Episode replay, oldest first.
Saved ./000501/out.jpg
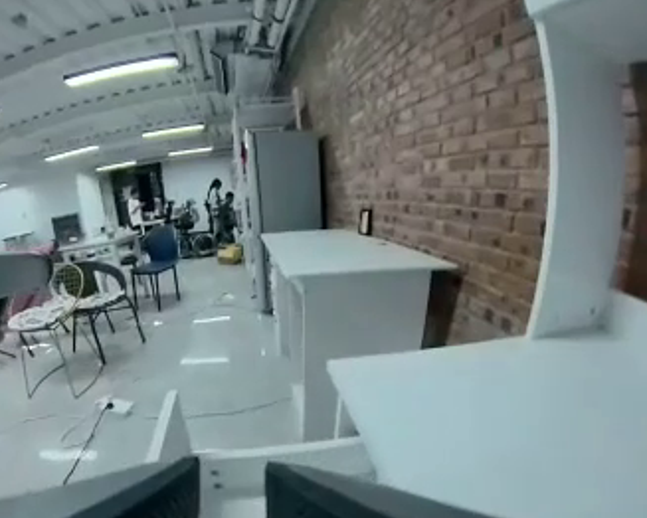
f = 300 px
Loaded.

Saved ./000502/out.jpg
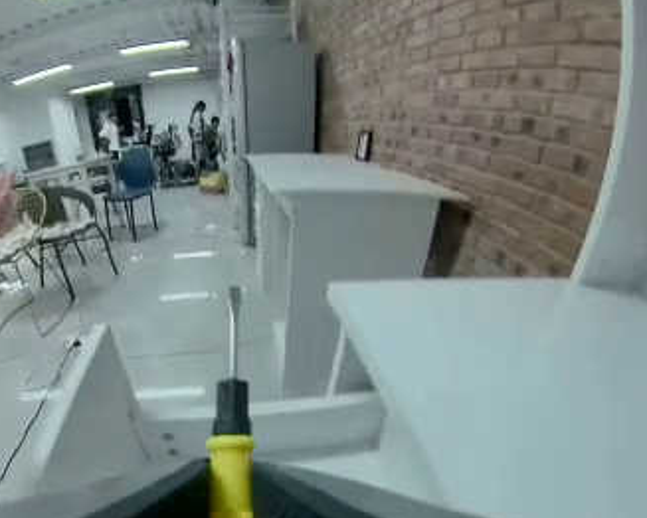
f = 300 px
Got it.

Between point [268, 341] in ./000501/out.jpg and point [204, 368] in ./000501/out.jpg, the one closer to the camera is point [204, 368] in ./000501/out.jpg.
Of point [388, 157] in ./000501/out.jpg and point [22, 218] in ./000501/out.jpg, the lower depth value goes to point [388, 157] in ./000501/out.jpg.
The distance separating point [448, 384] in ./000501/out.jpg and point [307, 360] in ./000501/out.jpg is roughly 0.74 m.
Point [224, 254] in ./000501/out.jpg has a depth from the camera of 4.59 m.
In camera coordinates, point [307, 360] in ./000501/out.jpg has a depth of 1.04 m.
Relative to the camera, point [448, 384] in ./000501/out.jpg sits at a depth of 0.37 m.
